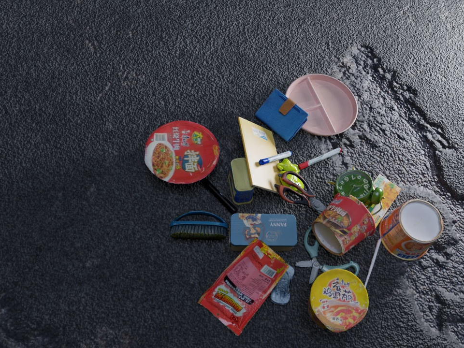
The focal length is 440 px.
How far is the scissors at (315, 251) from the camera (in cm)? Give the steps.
Edge pixels: (305, 232), (358, 274)
Actual size parallel to the image plane ≈ 17.7 cm
Size in the image = √((358 - 305)² + (274 - 232)²) = 68 px
Depth = focal length × actual size / size in the image = 440 × 17.7 / 68 = 114.5 cm
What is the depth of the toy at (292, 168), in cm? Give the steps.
Edge pixels: (284, 158), (295, 191)
Actual size parallel to the image plane ≈ 9.5 cm
Size in the image = √((295 - 284)² + (191 - 158)²) = 35 px
Depth = focal length × actual size / size in the image = 440 × 9.5 / 35 = 119.4 cm
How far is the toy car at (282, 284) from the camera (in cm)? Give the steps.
Edge pixels: (294, 268), (272, 302)
Actual size parallel to the image plane ≈ 9.9 cm
Size in the image = √((294 - 272)² + (302 - 268)²) = 40 px
Depth = focal length × actual size / size in the image = 440 × 9.9 / 40 = 108.9 cm
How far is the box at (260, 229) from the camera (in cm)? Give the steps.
Edge pixels: (229, 232), (297, 232)
Actual size parallel to the image plane ≈ 17.2 cm
Size in the image = 297 - 229 = 68 px
Depth = focal length × actual size / size in the image = 440 × 17.2 / 68 = 111.3 cm
